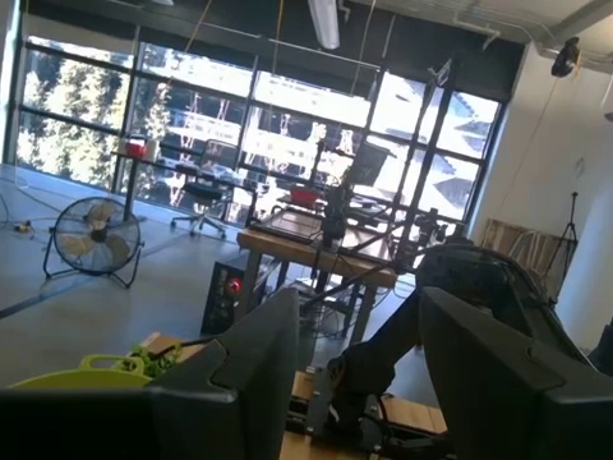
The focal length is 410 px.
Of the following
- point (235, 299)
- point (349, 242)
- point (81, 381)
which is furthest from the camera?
point (235, 299)

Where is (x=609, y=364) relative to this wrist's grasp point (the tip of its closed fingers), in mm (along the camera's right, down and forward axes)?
(431, 178, 469)

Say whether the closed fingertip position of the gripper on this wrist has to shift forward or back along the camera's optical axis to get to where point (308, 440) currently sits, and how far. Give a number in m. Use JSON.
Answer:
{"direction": "forward", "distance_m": 0.545}

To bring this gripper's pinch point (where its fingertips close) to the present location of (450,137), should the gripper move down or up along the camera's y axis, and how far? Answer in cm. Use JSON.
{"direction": "up", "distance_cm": 104.2}

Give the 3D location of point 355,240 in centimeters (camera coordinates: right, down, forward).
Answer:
(25.7, 5.6, 214.0)

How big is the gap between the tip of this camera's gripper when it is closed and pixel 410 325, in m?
0.462

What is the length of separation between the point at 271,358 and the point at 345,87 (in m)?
4.734

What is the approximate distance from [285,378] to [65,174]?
5.561 meters

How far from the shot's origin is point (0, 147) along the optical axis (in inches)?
190.87

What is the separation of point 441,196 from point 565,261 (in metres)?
1.504

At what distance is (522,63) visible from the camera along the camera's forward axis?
4.199 meters

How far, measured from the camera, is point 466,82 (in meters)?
4.401

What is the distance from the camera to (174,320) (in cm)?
271.2

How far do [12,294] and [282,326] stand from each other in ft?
10.115

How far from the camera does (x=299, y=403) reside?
728mm

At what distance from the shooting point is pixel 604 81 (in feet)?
13.446

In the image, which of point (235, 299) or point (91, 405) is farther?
point (235, 299)

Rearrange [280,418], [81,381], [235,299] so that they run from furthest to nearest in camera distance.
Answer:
1. [235,299]
2. [81,381]
3. [280,418]

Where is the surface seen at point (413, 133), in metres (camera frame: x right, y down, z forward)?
(1.170, -1.056, 4.478)

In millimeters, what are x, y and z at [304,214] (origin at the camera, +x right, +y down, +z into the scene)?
(-9, -98, 2558)

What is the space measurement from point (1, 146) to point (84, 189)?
1057mm

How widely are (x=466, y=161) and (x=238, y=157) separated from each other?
2543 mm

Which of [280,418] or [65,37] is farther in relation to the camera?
[65,37]

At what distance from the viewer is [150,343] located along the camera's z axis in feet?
2.724

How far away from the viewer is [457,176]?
4.521 m

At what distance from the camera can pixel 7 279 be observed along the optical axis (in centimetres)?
275.8

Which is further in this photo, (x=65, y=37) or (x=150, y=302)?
(x=65, y=37)
